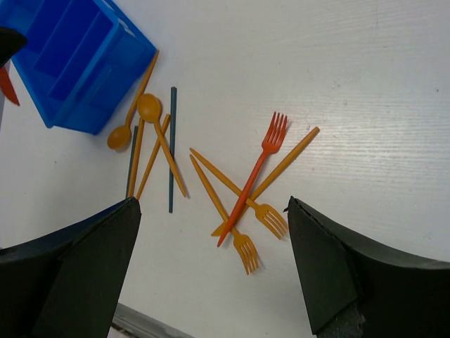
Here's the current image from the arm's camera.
Question: From the wrist camera view, how far is the orange fork @ (274, 139) from the fingertips?
Answer: 20.3 cm

Question: Lateral offset, tool tip to the dark blue stick @ (172, 89)?
Answer: 7.4 cm left

Question: fingertips to the dark blue stick @ (172, 89), forward component along the gripper's axis only?
Answer: 27.5 cm

